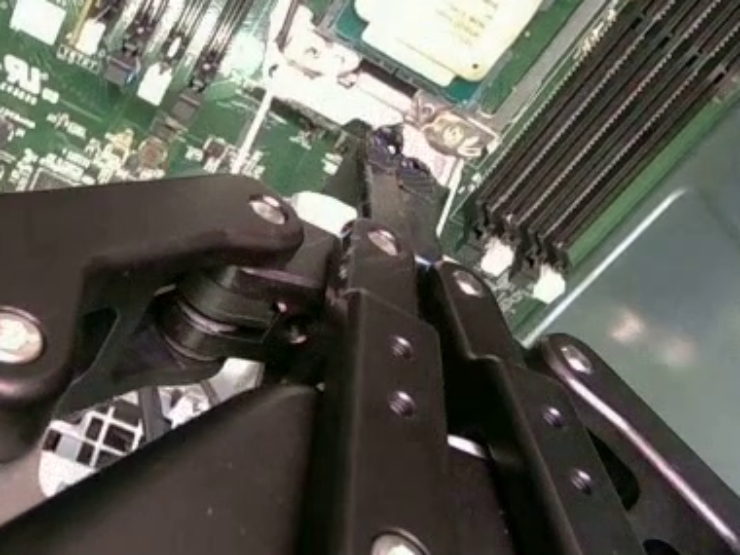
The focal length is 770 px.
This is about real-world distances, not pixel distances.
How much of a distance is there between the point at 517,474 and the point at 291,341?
0.133 feet

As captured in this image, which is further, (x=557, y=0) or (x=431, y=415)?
(x=557, y=0)

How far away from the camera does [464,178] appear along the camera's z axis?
9.56 inches

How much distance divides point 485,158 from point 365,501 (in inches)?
7.15

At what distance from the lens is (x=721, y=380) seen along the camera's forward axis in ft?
0.637

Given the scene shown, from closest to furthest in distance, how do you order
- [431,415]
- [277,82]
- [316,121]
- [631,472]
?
1. [431,415]
2. [631,472]
3. [277,82]
4. [316,121]

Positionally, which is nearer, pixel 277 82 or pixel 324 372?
pixel 324 372

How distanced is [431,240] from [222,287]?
0.152 ft

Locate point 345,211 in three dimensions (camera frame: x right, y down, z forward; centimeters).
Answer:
(-0.5, -1.2, 14.3)

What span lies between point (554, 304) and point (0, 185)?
0.188 metres

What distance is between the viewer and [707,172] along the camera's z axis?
0.229 m

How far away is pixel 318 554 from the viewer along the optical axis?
0.214 feet

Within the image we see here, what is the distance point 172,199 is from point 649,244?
0.177m

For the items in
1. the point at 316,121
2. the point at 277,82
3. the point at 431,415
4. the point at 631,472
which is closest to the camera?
the point at 431,415

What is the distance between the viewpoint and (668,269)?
0.745 feet

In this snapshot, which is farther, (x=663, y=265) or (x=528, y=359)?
(x=663, y=265)

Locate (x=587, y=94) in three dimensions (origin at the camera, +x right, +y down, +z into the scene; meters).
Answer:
(0.062, -0.053, 0.223)

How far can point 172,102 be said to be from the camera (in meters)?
0.208

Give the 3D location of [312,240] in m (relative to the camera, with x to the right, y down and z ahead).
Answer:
(-0.010, -0.006, 0.127)

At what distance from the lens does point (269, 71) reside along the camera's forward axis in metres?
0.219

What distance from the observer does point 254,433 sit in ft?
0.260

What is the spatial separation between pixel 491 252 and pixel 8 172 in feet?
0.511

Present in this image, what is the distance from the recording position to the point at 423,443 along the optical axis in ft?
0.267
